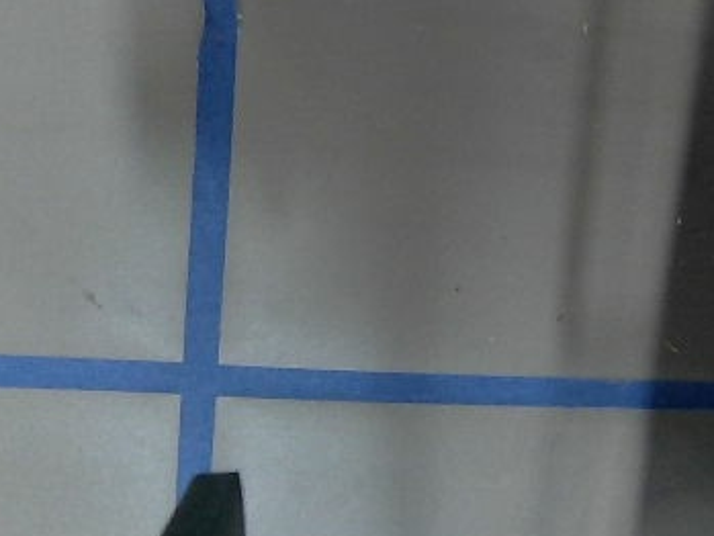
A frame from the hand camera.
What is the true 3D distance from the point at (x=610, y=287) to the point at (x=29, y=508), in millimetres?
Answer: Approximately 184 millimetres.
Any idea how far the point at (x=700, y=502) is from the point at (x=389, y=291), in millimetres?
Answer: About 130 millimetres, straight-line.
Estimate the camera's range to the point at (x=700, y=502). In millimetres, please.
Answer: Depth: 314 millimetres.
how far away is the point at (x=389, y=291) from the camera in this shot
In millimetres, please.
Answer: Estimated at 280 millimetres.
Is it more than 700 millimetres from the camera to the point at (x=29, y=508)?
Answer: No
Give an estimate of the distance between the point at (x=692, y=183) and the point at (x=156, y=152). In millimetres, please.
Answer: I get 156 millimetres.
